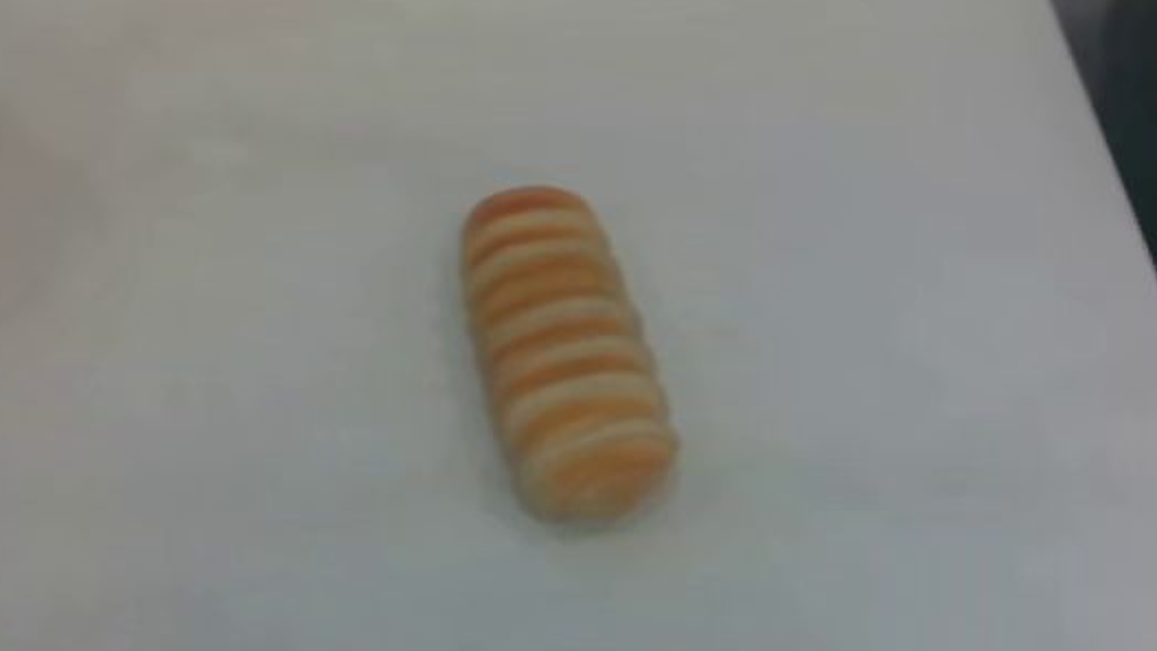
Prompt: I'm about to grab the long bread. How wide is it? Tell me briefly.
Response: roughly 6.1cm

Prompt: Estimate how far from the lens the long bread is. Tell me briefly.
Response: 47.9cm from the camera.

